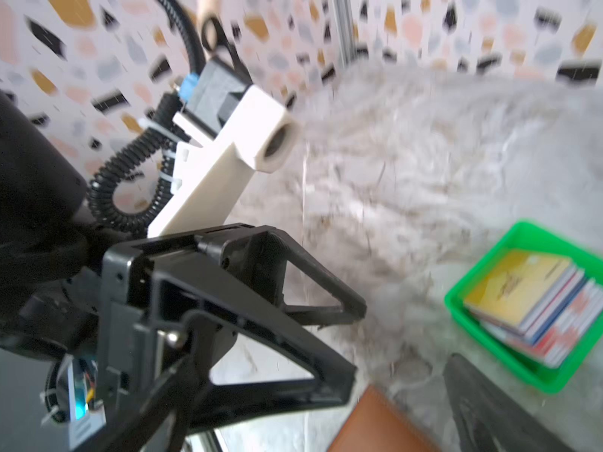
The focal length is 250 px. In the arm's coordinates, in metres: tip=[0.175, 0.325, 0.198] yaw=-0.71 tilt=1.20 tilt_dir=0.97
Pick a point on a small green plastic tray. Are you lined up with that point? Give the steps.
Small green plastic tray: at (527, 236)
Where the gripper would land if it went straight down: (323, 369)
Gap right in the image ≈ 0.181 m
Gap up in the image ≈ 0.146 m
Image right, in the arm's axes = (cos(yaw), sin(yaw)) = (cos(-0.71), sin(-0.71)) = (0.758, -0.652)
Image up, in the arm's axes = (-sin(yaw), cos(yaw)) = (0.652, 0.758)
Move = gap right · image right + gap up · image up = 0.181 · (0.758, -0.652) + 0.146 · (0.652, 0.758) = (0.232, -0.007) m
Goal = tip + move = (0.175, 0.325) + (0.232, -0.007) = (0.407, 0.318) m
Distance to move = √(0.232² + (-0.007)²) = 0.232 m
Lined up (within 0.02 m)? 0.232 ≥ 0.02, so no
